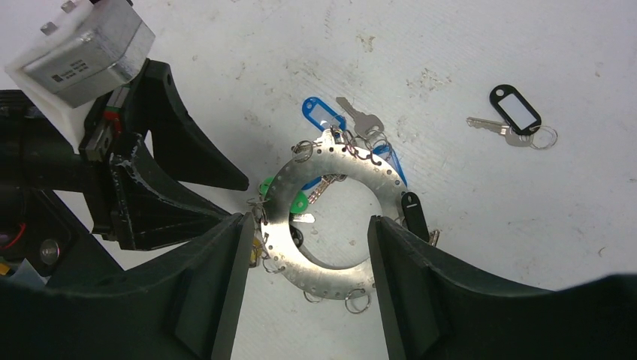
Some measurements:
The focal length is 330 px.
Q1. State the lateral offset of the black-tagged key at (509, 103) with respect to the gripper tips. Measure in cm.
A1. About 16.4 cm right, I think.

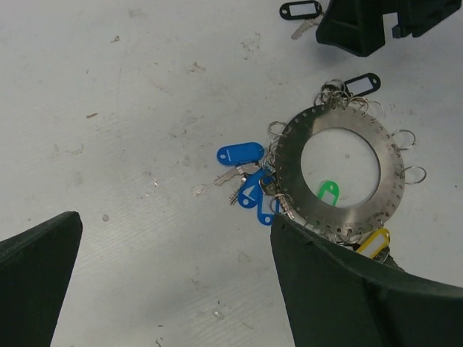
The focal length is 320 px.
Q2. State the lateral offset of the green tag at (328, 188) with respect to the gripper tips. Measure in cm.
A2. About 15.0 cm right, I think.

